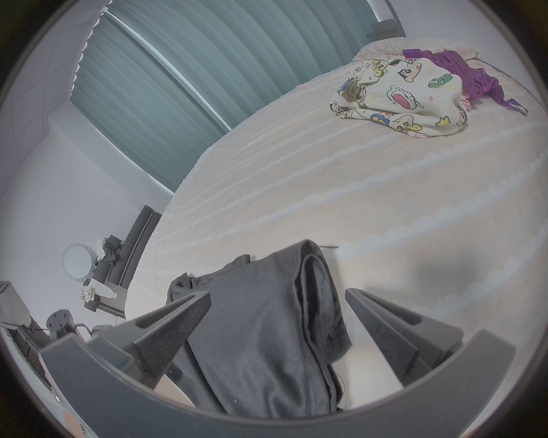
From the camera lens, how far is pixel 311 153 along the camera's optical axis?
0.875 ft

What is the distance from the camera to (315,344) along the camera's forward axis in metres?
0.095

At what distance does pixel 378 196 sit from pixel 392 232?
0.159ft

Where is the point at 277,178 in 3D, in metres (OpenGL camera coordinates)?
(0.008, 0.080, -0.284)

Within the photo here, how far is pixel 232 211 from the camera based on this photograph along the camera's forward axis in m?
0.314

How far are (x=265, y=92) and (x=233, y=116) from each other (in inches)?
16.01

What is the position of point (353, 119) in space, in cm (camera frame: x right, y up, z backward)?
(17.0, 21.4, -25.3)

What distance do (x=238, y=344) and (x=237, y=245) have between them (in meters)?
0.152

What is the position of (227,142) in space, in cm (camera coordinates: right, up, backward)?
(-29.4, 49.4, -85.5)

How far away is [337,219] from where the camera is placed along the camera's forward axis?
0.544 feet

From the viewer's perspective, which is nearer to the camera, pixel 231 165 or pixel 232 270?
pixel 232 270

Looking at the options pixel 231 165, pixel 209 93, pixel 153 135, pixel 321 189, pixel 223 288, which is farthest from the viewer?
pixel 153 135

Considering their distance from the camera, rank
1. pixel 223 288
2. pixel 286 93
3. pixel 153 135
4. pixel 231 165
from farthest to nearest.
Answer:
pixel 153 135, pixel 286 93, pixel 231 165, pixel 223 288

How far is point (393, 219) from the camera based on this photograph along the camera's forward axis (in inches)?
4.96

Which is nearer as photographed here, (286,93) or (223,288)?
(223,288)

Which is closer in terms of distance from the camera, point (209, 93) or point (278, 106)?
point (278, 106)

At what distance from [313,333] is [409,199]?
164mm

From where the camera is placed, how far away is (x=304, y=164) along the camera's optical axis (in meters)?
0.258

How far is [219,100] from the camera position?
3.743 feet

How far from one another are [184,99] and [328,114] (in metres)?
1.623

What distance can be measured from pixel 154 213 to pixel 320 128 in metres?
2.490

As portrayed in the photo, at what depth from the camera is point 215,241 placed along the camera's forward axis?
0.953 ft

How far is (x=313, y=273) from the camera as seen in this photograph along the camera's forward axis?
0.412 feet
